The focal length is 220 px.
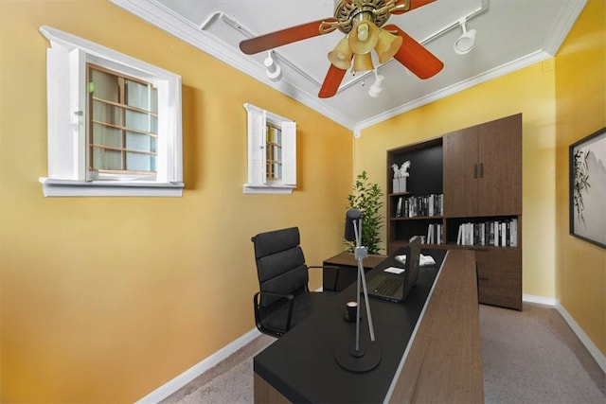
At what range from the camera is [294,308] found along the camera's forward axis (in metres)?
1.63

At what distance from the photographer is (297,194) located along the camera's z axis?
2850 mm

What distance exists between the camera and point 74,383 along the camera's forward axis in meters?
1.22

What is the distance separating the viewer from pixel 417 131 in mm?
3441

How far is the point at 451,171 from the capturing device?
2.77 m

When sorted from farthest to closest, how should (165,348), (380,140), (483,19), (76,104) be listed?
(380,140) → (483,19) → (165,348) → (76,104)

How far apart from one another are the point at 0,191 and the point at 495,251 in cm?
392

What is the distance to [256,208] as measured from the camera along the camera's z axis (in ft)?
7.48

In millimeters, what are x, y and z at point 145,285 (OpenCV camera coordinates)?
(-1050, 555, 1481)

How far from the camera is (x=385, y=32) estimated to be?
3.34 ft

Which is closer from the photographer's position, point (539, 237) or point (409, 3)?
point (409, 3)

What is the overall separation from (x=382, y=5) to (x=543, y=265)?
10.7 ft

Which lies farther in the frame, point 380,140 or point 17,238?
point 380,140

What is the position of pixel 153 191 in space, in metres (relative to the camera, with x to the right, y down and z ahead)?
(-1.02, -0.07, 1.52)

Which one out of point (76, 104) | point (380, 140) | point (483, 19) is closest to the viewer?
point (76, 104)

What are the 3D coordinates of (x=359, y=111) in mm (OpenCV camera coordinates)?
(911, -1471, 3600)

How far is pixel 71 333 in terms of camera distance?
1210mm

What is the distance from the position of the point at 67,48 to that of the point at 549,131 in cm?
425

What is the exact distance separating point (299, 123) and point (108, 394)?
2896 millimetres

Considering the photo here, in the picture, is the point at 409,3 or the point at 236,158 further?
the point at 236,158

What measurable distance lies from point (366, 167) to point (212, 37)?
3.00m

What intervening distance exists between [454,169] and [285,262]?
240 centimetres

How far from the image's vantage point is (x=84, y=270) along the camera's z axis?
4.13 feet
